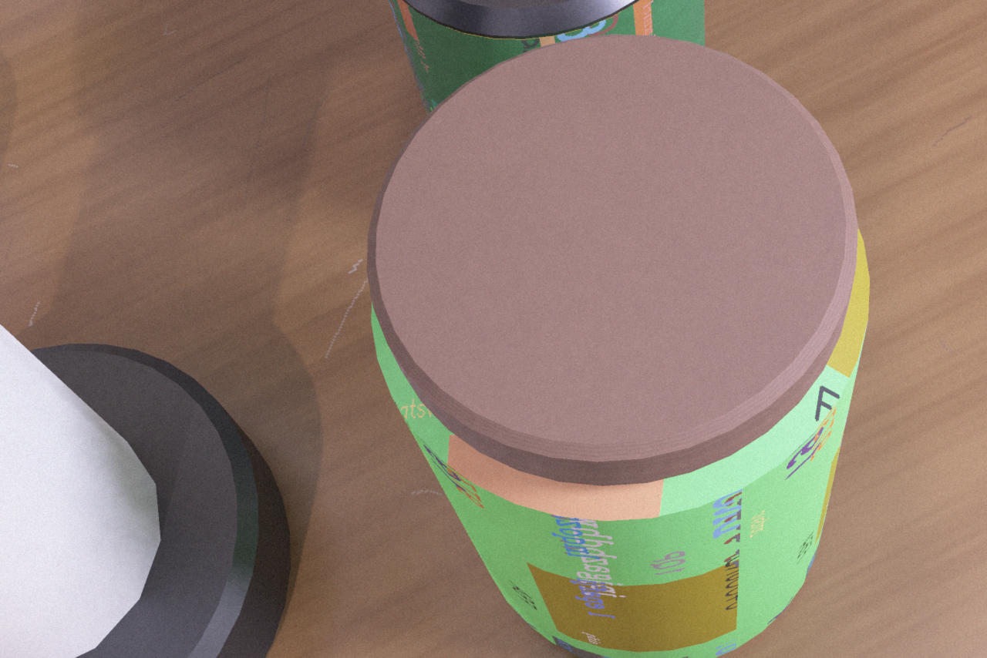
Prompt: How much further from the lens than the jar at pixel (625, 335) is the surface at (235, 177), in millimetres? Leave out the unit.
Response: 198

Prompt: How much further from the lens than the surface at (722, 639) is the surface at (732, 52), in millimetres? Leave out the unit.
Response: 97

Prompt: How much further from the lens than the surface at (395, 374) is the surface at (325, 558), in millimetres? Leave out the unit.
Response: 117

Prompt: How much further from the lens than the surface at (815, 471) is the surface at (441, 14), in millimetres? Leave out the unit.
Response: 43

